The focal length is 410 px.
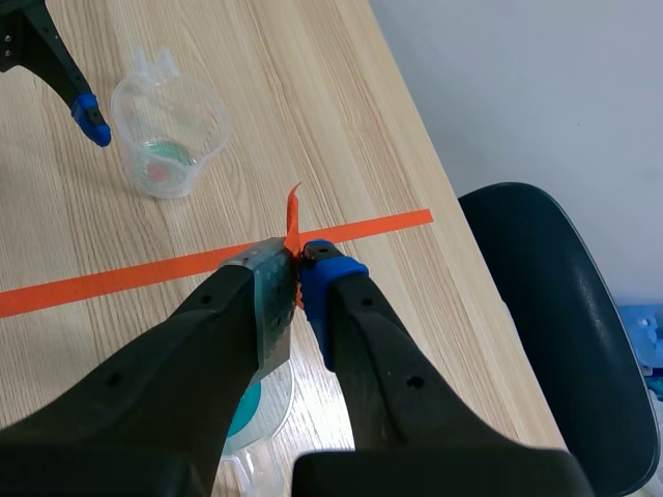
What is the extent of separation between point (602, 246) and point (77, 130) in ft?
5.369

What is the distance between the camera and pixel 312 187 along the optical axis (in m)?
0.480

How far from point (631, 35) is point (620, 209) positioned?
626 millimetres

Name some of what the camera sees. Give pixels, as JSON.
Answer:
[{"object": "beaker", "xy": [260, 409]}]

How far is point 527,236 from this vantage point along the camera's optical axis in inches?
22.39

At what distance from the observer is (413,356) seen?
0.240ft

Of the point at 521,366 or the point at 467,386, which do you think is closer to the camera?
the point at 467,386

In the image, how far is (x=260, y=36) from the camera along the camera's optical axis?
52.9 cm

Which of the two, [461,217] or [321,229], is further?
[461,217]

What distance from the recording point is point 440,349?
18.97 inches

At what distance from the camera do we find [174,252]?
0.381 meters

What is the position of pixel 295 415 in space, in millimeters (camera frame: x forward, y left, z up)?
(380, 40, -159)

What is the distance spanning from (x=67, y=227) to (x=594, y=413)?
656mm

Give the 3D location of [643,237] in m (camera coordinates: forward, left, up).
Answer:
(1.375, -1.053, 0.031)

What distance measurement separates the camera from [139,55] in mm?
439

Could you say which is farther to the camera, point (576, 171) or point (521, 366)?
point (576, 171)

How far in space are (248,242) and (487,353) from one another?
32.9 cm

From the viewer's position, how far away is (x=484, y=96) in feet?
3.345
